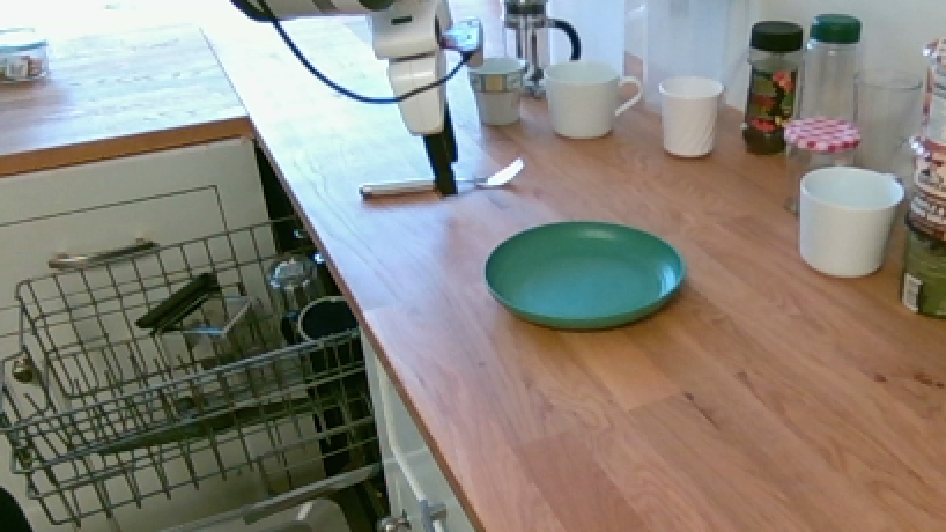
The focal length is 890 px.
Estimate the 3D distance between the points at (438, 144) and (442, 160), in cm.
2.1
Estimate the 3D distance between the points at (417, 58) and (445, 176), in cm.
14.8
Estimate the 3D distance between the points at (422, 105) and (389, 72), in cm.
4.4
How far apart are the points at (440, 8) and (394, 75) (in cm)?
9.1
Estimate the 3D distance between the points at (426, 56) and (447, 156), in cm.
12.1
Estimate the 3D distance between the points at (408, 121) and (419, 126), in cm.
1.2
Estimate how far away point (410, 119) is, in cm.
91.0
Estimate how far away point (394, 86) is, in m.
0.89
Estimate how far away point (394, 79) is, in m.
0.89
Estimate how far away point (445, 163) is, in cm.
98.9
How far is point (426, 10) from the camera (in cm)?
90.6
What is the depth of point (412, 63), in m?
0.89
